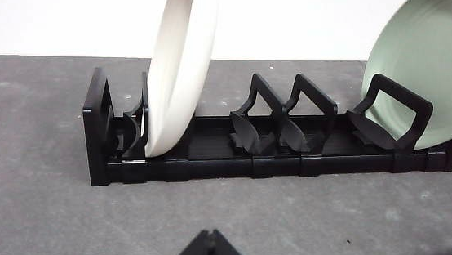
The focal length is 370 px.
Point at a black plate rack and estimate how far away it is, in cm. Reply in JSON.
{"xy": [280, 144], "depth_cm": 42.1}
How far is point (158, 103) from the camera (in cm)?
39.9
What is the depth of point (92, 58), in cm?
68.6
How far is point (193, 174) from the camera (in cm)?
37.2
